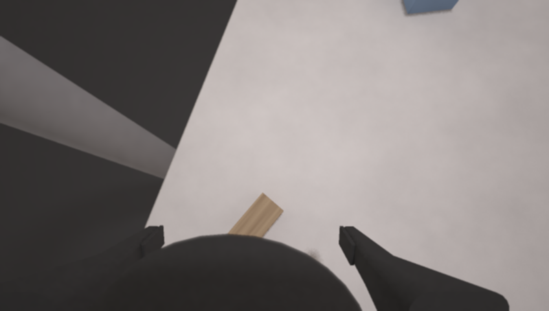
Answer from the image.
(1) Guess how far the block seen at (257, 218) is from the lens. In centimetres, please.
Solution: About 19.7 cm
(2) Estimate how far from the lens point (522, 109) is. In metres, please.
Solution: About 0.230 m
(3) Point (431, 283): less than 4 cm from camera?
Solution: Nope
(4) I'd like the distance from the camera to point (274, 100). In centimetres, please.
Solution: About 24.4 cm
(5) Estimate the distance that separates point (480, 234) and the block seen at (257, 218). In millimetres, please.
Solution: About 183 mm
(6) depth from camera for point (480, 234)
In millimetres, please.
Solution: About 205 mm
